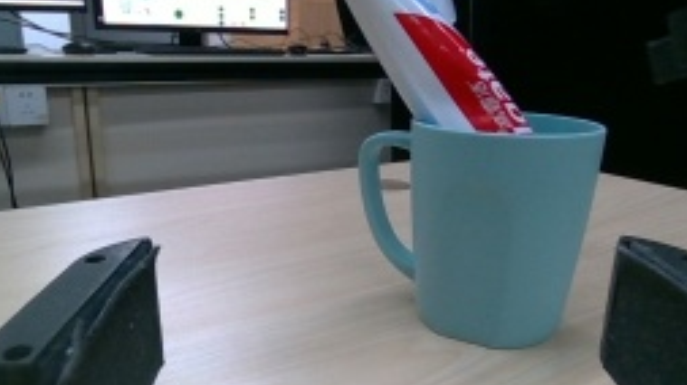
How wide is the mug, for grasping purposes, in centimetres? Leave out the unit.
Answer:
10.3
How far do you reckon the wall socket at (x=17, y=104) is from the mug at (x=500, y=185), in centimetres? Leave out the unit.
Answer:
131.1
